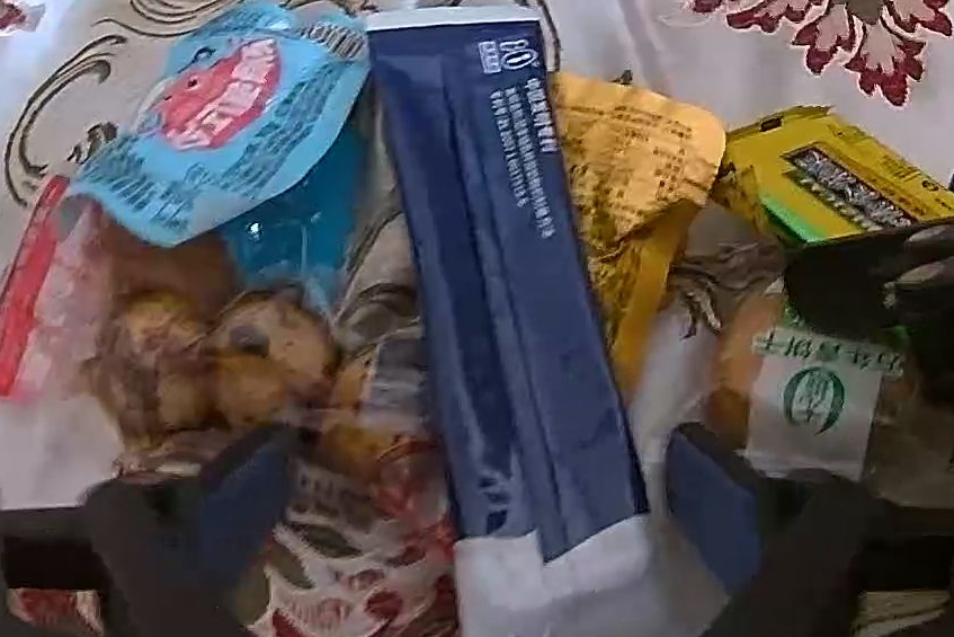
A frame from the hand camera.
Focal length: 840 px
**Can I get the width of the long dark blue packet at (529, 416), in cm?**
3.3 cm

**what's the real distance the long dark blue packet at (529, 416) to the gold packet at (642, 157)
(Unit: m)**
Close to 0.070 m.

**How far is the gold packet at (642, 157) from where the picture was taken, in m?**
Roughly 0.190 m.

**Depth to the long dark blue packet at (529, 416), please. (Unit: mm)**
About 152 mm.

